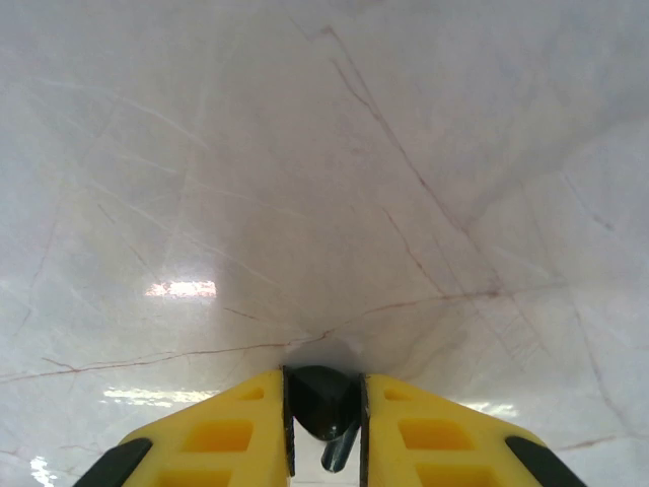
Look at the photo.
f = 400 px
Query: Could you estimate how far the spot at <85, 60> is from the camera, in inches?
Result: 2.5
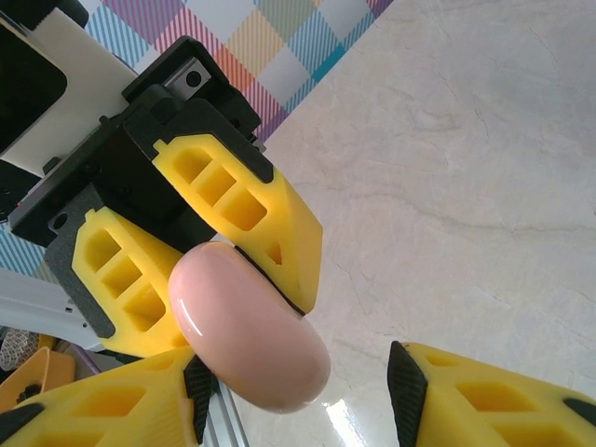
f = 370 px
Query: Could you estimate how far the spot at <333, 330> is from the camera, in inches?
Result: 17.7
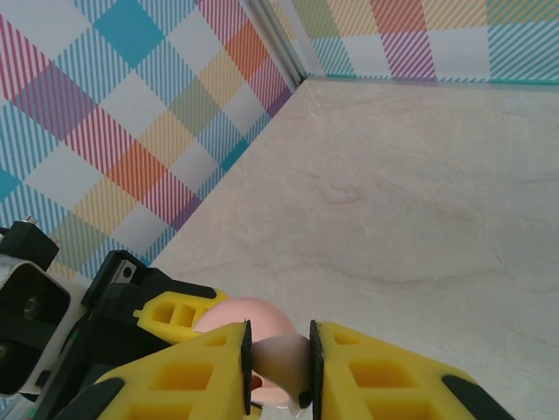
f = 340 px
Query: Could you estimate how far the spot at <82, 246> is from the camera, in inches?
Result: 25.1
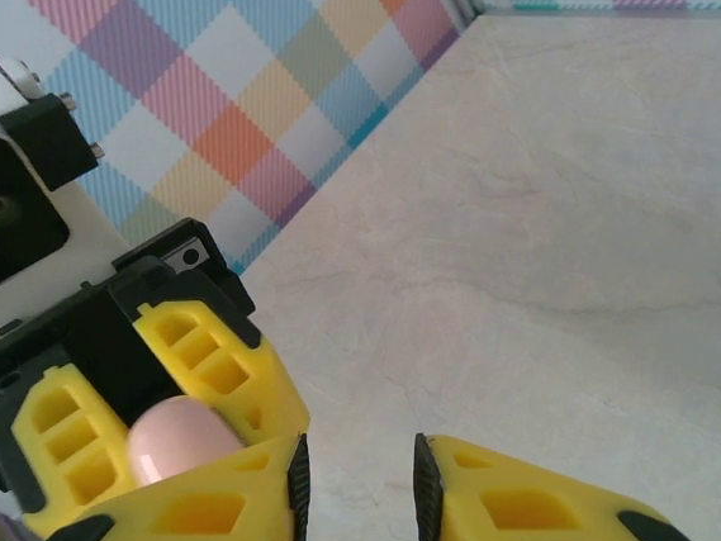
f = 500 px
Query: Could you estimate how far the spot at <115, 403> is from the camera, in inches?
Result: 6.4
